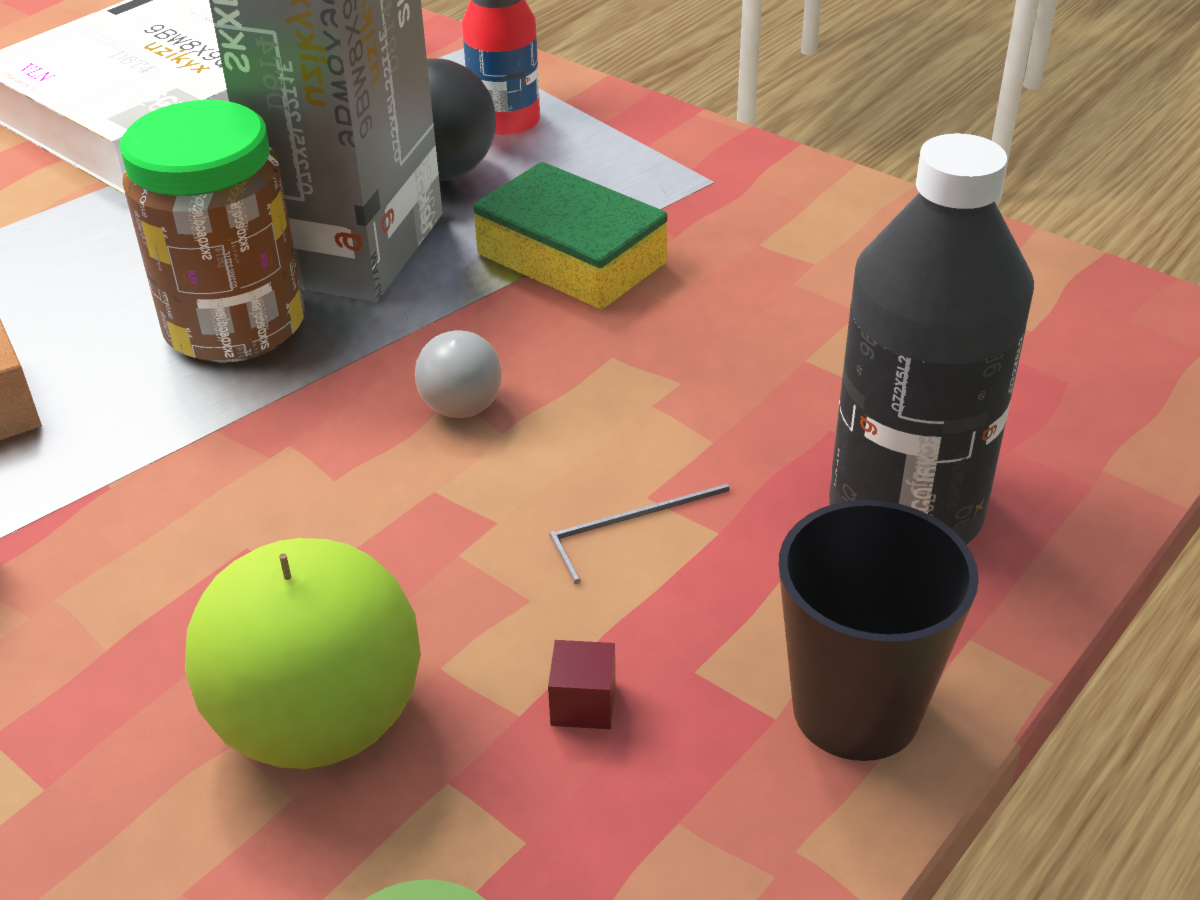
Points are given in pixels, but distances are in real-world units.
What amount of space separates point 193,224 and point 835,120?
1.84 m

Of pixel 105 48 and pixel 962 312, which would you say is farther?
pixel 105 48

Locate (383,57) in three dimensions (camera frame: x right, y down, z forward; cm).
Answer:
(-10.3, -18.7, 70.1)

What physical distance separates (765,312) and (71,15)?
0.58m

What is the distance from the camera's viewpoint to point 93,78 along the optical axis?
34.13 inches

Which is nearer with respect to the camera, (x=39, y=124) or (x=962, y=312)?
(x=962, y=312)

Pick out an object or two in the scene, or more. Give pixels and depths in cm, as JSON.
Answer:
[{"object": "jar", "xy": [212, 229], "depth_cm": 65.8}, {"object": "bottle", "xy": [934, 343], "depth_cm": 53.5}]

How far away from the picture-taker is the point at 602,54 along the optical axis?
255.2 centimetres

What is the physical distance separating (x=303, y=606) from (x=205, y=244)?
0.24 meters

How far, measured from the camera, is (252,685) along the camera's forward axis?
0.48 meters

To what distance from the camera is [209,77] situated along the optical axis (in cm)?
86.5

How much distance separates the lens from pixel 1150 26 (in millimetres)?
2598

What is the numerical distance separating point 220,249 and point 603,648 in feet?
0.88

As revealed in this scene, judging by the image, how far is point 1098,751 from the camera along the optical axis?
1.41 m

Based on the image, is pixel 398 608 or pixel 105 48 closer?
pixel 398 608

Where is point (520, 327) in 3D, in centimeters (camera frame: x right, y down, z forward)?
(-3.9, -6.1, 73.1)

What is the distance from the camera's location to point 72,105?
84.2 centimetres

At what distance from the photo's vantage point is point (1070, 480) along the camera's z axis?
2.097 feet
